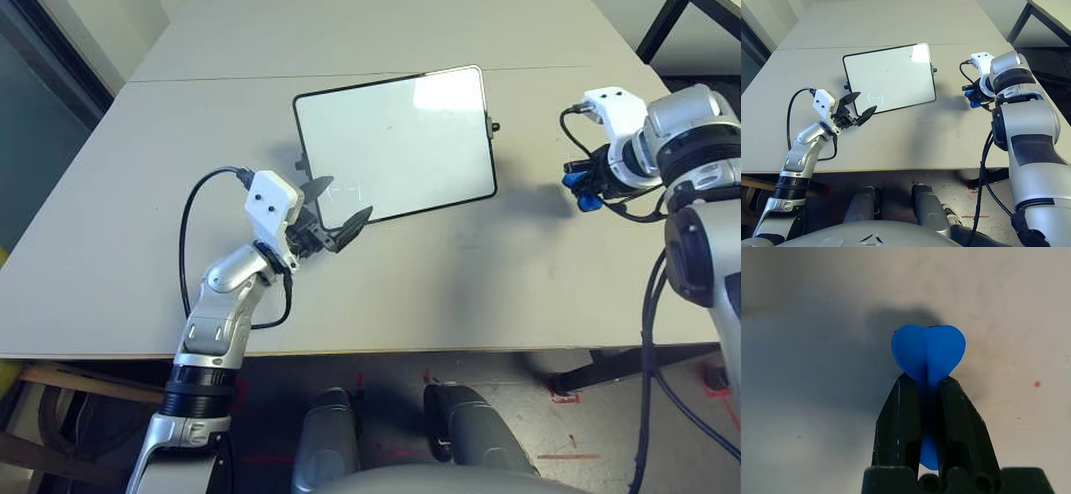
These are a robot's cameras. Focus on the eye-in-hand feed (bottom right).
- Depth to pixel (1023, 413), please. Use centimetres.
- Roughly 14.7 cm
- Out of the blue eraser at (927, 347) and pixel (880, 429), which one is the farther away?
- The blue eraser at (927, 347)
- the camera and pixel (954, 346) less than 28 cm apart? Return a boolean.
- True
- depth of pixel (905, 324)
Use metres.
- Roughly 0.134 m
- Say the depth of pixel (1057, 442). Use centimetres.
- Roughly 15.2 cm
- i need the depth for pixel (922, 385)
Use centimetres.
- Roughly 11.3 cm
